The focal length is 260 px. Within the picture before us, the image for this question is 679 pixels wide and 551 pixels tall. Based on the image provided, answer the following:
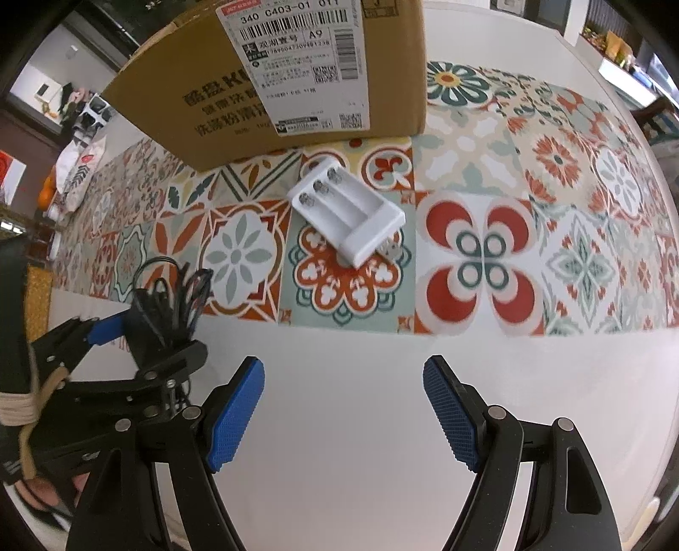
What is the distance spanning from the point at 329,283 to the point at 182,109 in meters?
0.182

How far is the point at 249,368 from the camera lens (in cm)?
10.3

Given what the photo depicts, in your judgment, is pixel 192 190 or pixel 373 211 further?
pixel 192 190

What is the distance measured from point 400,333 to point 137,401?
0.511ft

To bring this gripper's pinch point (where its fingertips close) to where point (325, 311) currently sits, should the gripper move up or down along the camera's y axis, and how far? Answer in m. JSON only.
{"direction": "up", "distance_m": 0.024}

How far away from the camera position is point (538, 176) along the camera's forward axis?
15.2 cm

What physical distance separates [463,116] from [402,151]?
0.248 feet

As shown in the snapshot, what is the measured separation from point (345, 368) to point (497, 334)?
0.331ft

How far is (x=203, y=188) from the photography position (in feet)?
0.739

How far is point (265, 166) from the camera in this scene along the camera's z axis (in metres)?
0.209

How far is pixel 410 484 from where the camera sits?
139 mm

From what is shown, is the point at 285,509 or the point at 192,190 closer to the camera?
the point at 285,509

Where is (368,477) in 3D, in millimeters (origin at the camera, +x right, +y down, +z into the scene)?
(17, 127, 146)

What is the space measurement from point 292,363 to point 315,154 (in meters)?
0.168

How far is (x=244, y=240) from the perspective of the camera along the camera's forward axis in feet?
0.651

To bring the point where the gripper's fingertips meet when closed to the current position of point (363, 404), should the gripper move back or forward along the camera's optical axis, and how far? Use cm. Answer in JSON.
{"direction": "forward", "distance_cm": 2.7}

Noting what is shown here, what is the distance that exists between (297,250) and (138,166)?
1.164ft

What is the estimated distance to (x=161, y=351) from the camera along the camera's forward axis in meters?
0.131

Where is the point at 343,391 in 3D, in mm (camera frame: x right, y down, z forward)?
(0, 65, 161)

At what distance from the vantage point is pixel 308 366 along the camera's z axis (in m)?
0.169

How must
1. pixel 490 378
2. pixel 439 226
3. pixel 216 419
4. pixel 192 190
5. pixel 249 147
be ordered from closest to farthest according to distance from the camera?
pixel 216 419 → pixel 490 378 → pixel 439 226 → pixel 249 147 → pixel 192 190

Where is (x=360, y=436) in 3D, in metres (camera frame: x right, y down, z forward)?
(0.011, 0.095, 0.153)

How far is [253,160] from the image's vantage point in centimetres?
21.5

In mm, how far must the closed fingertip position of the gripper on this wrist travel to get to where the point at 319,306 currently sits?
55

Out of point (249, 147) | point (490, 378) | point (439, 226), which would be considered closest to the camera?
point (490, 378)

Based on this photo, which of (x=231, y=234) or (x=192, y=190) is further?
(x=192, y=190)

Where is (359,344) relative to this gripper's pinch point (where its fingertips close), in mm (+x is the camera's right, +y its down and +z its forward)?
(9, -3, 35)
